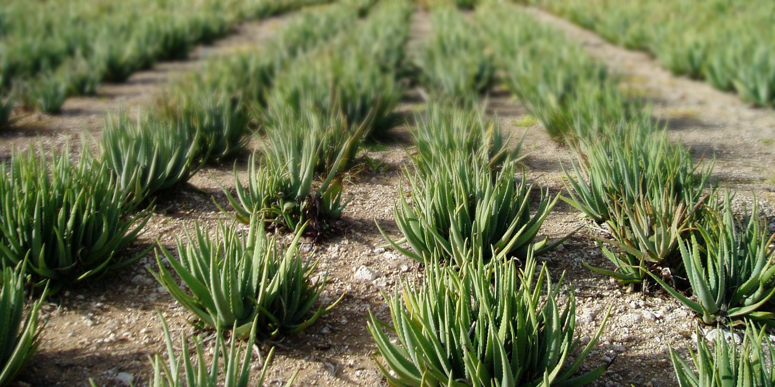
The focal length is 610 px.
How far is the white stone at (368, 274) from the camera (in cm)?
308.8
